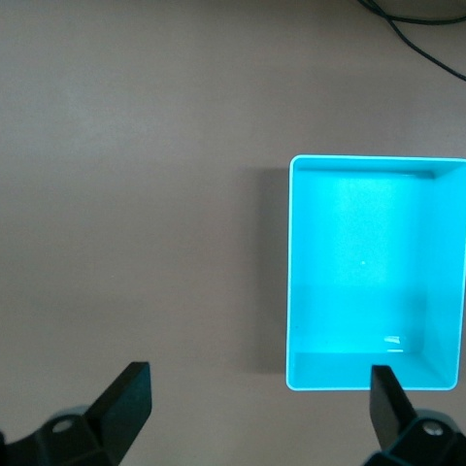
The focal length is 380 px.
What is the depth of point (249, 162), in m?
0.580
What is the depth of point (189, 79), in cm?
56.2
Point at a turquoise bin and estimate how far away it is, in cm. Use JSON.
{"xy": [380, 223], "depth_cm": 59.5}
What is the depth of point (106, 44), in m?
0.552
